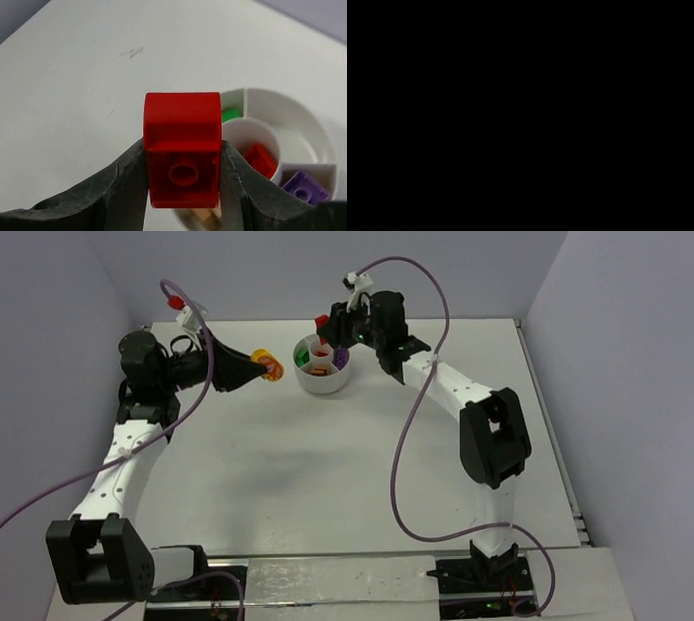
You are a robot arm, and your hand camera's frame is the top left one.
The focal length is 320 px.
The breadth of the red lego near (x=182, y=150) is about 3.1 centimetres.
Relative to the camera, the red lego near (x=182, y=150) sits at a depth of 12.5 centimetres.
